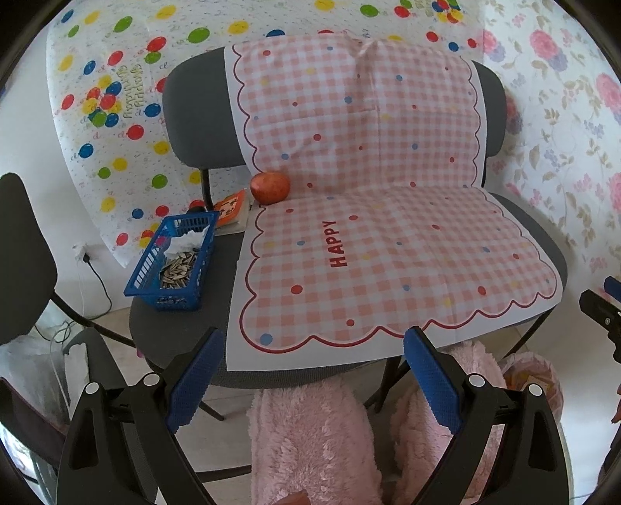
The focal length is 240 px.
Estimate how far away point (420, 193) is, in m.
0.469
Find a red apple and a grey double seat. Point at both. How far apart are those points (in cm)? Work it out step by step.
Red apple: pixel (270, 187), depth: about 44.6 cm
Grey double seat: pixel (174, 338), depth: about 26.5 cm
Gap across the image: about 26.4 cm
Depth gap = 44.6 - 26.5 = 18.1 cm
Distance = sqrt(gap across the image^2 + depth gap^2) = sqrt(26.4^2 + 18.1^2) = 32.0 cm
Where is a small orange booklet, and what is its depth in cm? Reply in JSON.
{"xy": [230, 209], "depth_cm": 41.8}
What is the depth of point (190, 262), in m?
0.315
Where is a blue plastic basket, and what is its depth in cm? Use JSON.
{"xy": [170, 260], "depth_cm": 32.4}
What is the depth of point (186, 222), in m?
0.357
